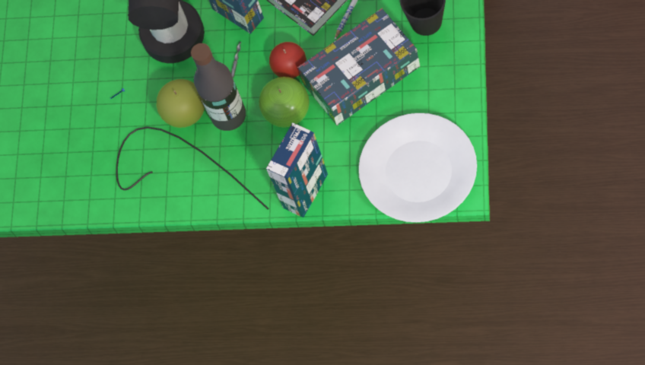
nearer of the plate at (x=417, y=167) and point (x=624, y=335):
The plate at (x=417, y=167)
the box at (x=297, y=169) range from camera:
2.5 m
measured depth of point (x=538, y=323):
3.5 m
straight-line distance point (x=242, y=28) to the plate at (x=417, y=167):
0.4 m
